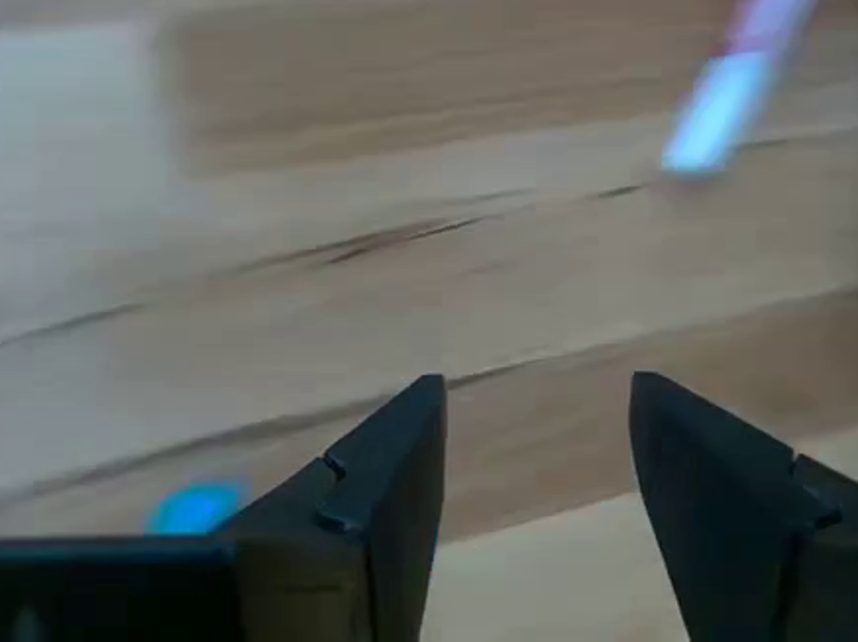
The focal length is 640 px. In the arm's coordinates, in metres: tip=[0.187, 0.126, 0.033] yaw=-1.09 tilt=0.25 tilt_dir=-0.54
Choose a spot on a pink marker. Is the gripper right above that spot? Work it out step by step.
Pink marker: pixel (737, 75)
Going straight down, the gripper lands at: (486, 319)
Error right in the picture ≈ 0.065 m
Error up in the picture ≈ 0.058 m
Picture right, in the arm's axes = (cos(yaw), sin(yaw)) = (cos(-1.09), sin(-1.09)) = (0.462, -0.887)
Picture up, in the arm's axes = (-sin(yaw), cos(yaw)) = (0.887, 0.462)
Move = error right · picture right + error up · picture up = 0.065 · (0.462, -0.887) + 0.058 · (0.887, 0.462) = (0.081, -0.031) m
Goal = tip + move = (0.187, 0.126) + (0.081, -0.031) = (0.268, 0.095) m
Length of the move = √(0.081² + (-0.031)²) = 0.087 m
Lined up (within 0.02 m)? 0.087 ≥ 0.02, so no
